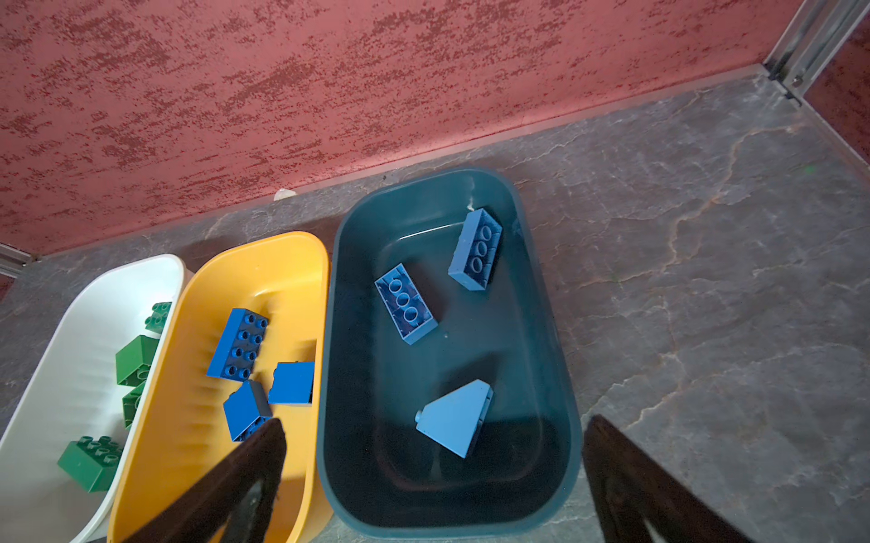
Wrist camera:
If arms enter from the left and right edges of the photo and the nearer arm always does the grasp, should the left arm take the white container at pixel (70, 400)?
yes

Imagine wiping the image blank with a sideways stroke beginning at the right border. Does the yellow container at pixel (270, 276) vanish ahead of the centre point?
no

